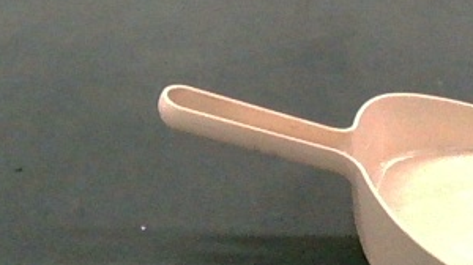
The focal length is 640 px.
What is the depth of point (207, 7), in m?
0.796
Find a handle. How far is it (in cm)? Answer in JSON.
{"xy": [191, 111], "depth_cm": 36.7}
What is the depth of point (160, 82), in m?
0.601
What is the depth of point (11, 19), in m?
0.733
